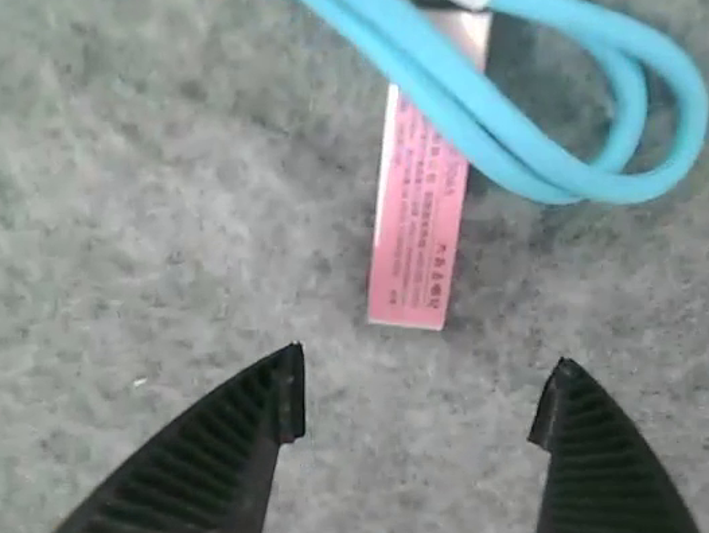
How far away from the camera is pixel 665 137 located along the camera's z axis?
0.412 feet

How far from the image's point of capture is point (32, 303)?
0.145 m

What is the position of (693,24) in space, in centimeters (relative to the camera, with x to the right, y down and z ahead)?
(6.5, -4.6, 11.7)

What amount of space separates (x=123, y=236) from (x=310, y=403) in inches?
2.39

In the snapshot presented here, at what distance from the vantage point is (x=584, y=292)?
13.9cm

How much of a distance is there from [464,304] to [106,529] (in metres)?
0.088

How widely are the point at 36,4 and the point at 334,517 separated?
14.3 centimetres

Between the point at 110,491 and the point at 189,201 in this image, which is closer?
the point at 110,491

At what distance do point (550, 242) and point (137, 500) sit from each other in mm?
97

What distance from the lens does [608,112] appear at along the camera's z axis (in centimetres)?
12.4

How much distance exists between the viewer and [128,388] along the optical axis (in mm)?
154

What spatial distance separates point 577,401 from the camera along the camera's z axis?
113 mm

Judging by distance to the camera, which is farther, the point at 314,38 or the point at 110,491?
the point at 314,38

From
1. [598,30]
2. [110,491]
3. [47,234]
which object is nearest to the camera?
[110,491]

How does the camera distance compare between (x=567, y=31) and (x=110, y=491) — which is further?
(x=567, y=31)

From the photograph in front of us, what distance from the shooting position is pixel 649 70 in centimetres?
12.1

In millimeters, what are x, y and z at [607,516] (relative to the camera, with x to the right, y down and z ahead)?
(36, 35, 86)

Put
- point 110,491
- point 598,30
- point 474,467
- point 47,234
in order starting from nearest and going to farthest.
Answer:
1. point 110,491
2. point 598,30
3. point 47,234
4. point 474,467

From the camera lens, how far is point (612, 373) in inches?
5.80

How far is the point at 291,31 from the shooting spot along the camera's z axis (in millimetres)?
120

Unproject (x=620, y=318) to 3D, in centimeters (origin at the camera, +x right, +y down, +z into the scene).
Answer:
(6.2, 1.2, 14.1)

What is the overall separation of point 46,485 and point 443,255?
0.423 ft

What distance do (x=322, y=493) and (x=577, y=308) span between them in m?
0.084
